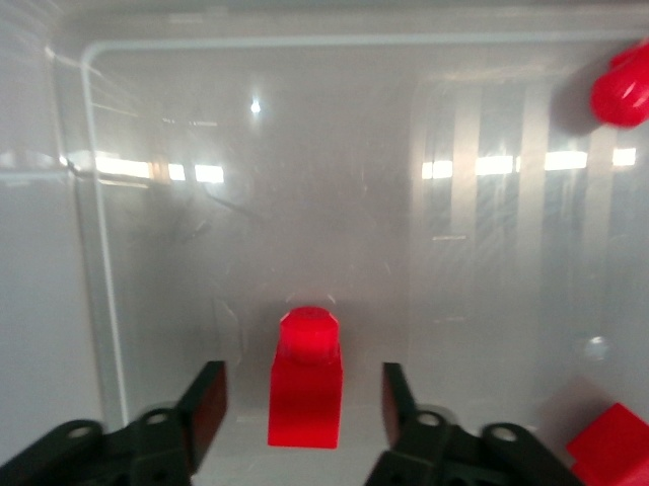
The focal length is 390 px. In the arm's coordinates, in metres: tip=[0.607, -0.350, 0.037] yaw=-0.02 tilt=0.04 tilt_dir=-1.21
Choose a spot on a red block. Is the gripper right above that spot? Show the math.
Red block: at (305, 389)
Spot straight below the gripper: (303, 395)
Gap right in the picture ≈ 0.002 m
Gap up in the picture ≈ 0.006 m
Picture right, in the arm's axes = (cos(yaw), sin(yaw)) = (cos(-0.02), sin(-0.02)) = (1.000, -0.020)
Picture up, in the arm's axes = (-sin(yaw), cos(yaw)) = (0.020, 1.000)
Move = gap right × picture right + gap up × picture up = 0.002 × (1.000, -0.020) + 0.006 × (0.020, 1.000) = (0.002, 0.006) m
Target = tip + move = (0.607, -0.350) + (0.002, 0.006) = (0.609, -0.344) m
Distance to move = √(0.002² + 0.006²) = 0.006 m
Lined up (within 0.02 m)? 0.006 < 0.02, so yes
